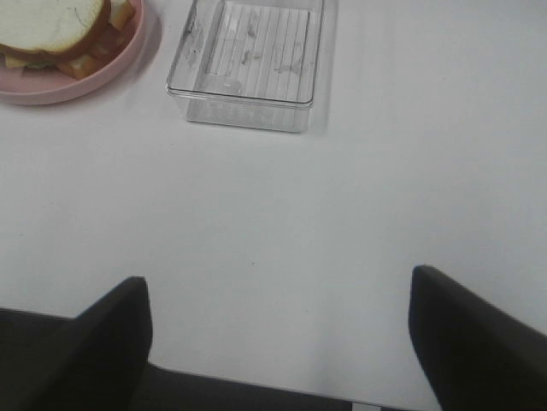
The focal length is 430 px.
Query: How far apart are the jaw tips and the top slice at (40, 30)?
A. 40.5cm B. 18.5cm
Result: A
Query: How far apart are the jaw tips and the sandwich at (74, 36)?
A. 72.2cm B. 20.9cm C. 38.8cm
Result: C
